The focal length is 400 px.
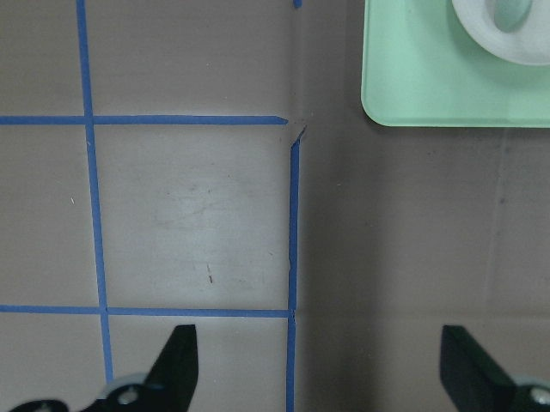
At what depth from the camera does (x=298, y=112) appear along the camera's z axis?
1.522 ft

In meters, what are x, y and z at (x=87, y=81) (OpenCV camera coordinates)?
(-0.224, -0.143, 0.461)

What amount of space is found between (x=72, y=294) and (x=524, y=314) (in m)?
0.576

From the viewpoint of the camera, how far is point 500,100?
457mm

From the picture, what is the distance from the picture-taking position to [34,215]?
493 millimetres

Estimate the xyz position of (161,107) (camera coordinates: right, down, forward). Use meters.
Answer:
(-0.140, -0.114, 0.464)

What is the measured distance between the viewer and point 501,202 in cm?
48.1

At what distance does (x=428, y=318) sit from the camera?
0.511 meters

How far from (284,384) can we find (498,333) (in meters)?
0.285

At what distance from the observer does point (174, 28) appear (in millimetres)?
448

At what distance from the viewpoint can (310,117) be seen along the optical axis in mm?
465

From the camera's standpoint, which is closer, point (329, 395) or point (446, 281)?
point (446, 281)

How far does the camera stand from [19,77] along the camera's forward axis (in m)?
0.461

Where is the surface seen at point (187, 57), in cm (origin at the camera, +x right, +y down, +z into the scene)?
(-10.7, -16.8, 45.4)

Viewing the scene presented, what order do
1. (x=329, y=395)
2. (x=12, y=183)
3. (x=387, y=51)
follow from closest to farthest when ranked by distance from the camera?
(x=387, y=51) → (x=12, y=183) → (x=329, y=395)

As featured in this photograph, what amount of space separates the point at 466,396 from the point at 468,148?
408mm

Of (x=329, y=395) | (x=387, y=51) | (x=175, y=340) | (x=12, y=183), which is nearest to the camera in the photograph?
(x=175, y=340)

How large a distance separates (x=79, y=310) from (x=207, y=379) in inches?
7.44

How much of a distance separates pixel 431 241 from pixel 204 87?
0.328 m

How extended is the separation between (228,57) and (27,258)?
35.4 centimetres

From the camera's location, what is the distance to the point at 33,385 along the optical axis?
53.9 cm

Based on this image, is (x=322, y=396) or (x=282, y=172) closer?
(x=282, y=172)
